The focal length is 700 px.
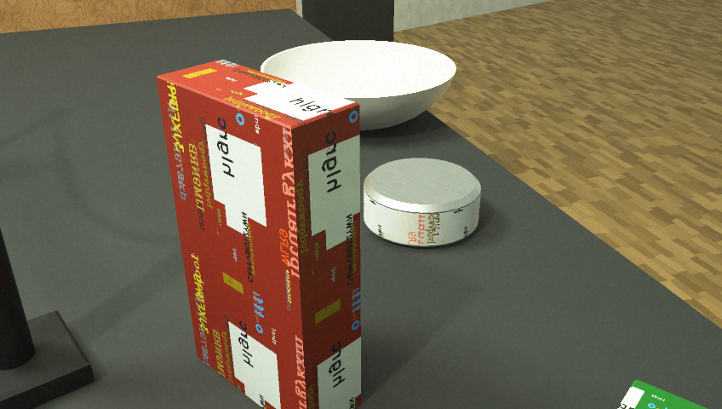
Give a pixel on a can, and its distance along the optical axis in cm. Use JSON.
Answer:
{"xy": [421, 203], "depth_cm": 47.3}

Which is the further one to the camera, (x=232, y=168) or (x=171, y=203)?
(x=171, y=203)

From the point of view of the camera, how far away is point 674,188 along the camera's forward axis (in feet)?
7.425

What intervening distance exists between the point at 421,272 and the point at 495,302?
0.183ft

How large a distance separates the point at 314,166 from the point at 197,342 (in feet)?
0.516

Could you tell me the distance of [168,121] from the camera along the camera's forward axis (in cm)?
31.8

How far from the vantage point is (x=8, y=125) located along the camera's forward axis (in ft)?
2.292

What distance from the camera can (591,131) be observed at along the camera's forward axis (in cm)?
270.0

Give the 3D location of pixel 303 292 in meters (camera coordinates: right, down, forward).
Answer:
(-0.024, 0.037, 0.292)

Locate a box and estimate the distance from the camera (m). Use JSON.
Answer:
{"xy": [268, 231], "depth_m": 0.291}

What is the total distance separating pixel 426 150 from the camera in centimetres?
63.9

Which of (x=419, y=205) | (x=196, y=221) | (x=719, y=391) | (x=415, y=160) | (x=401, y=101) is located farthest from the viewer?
(x=401, y=101)

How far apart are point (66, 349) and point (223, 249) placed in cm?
11.8

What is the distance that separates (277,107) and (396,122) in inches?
15.36

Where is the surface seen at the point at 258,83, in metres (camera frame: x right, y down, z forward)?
(-0.044, -0.052, 0.300)

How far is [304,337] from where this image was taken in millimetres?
302

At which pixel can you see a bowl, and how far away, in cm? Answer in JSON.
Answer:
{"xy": [369, 77], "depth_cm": 77.4}

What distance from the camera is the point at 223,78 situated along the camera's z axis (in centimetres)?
30.7

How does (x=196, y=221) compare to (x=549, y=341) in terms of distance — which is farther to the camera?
(x=549, y=341)

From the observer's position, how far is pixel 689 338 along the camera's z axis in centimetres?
40.0
